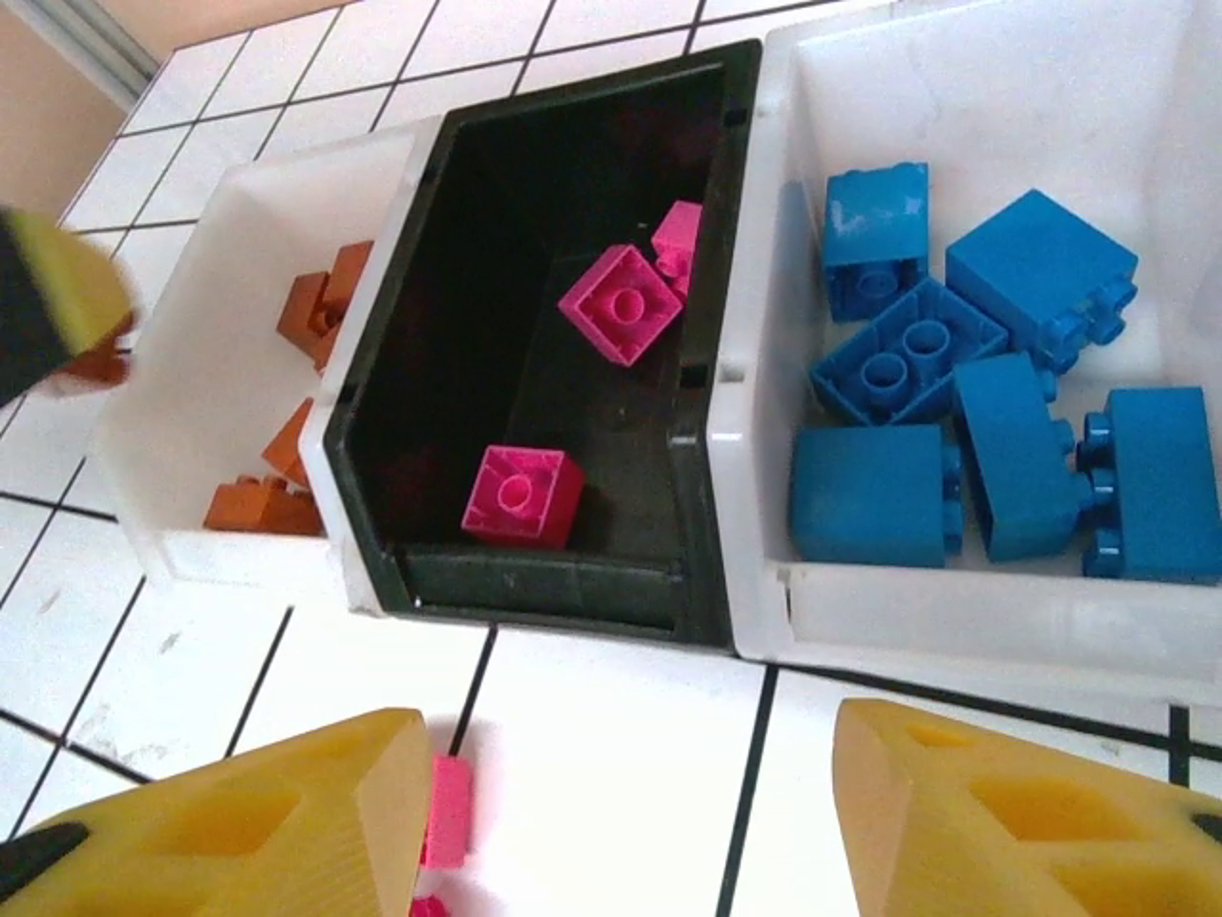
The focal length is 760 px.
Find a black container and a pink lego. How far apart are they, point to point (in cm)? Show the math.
Black container: pixel (516, 581), depth: about 22.5 cm
Pink lego: pixel (447, 812), depth: about 23.0 cm
Gap in the image plane: about 7.5 cm
Depth gap = 23.0 - 22.5 = 0.5 cm
Total distance = sqrt(gap in the image plane^2 + depth gap^2) = sqrt(7.5^2 + 0.5^2) = 7.5 cm
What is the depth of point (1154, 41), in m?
0.199
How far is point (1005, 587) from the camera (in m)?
0.168
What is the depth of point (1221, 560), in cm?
16.6
